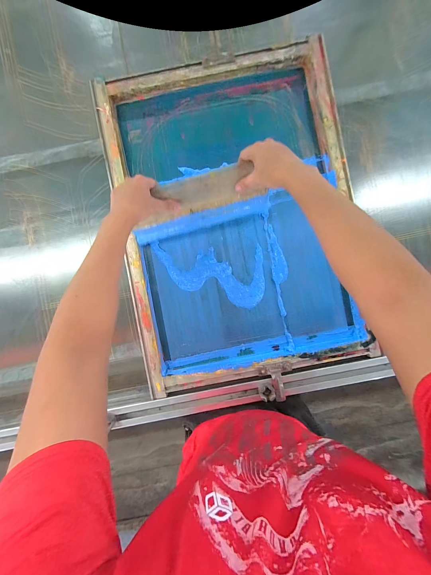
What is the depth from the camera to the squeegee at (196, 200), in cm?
50.1
